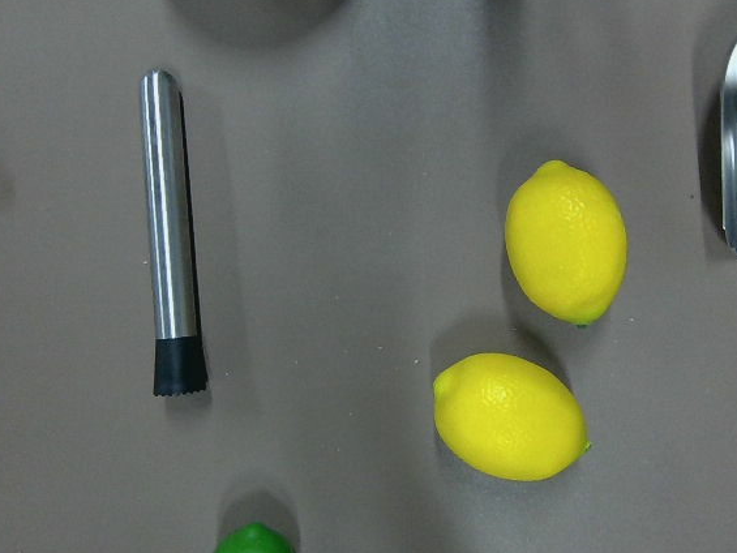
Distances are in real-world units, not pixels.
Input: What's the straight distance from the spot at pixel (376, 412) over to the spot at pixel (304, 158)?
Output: Approximately 6.7 in.
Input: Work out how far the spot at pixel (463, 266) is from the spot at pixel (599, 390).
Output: Approximately 4.4 in.
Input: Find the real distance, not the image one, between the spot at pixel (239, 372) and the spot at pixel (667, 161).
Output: Approximately 11.8 in.
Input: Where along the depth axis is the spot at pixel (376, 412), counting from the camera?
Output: Approximately 15.1 in.
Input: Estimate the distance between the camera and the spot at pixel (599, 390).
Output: Approximately 14.4 in.
